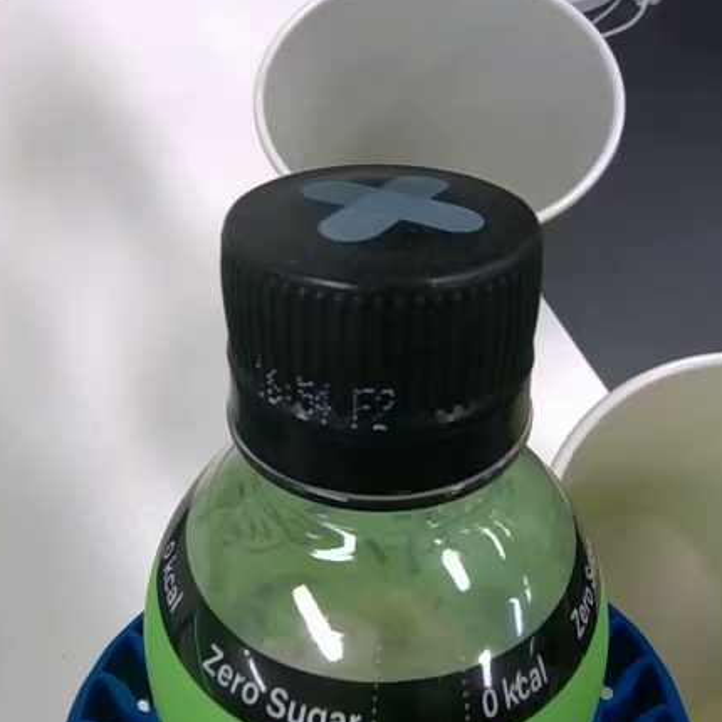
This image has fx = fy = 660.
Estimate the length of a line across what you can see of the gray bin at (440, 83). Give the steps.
Physical size ≈ 20.8 cm
Edges: (267, 49), (624, 115)
Size in the image = √((624 - 267)² + (115 - 49)²) = 363 px
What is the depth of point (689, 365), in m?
0.300
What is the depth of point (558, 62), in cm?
42.0
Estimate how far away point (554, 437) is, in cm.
53.2
